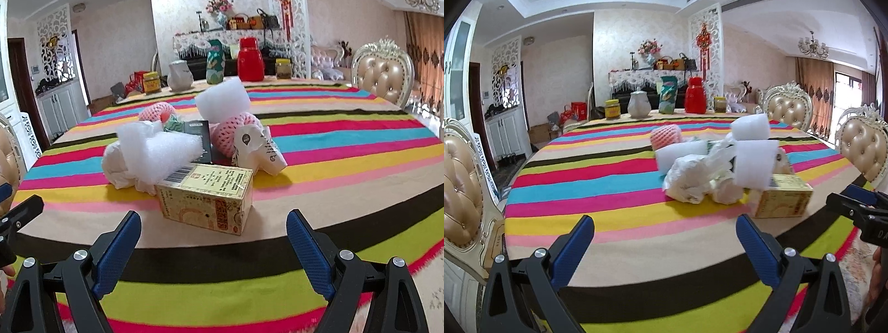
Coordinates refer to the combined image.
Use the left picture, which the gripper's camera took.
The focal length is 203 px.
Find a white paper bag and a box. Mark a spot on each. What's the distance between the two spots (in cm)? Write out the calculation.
White paper bag: at (255, 147), depth ≈ 26.0 cm
Box: at (210, 196), depth ≈ 18.9 cm
Difference across the image ≈ 7.8 cm
Depth difference = 26.0 − 18.9 = 7.1 cm
Total distance = √(difference across the image² + depth difference²) = √(7.8² + 7.1²) = 10.5 cm
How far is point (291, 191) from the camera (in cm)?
24.9
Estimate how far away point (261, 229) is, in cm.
20.4
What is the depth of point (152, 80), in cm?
92.7
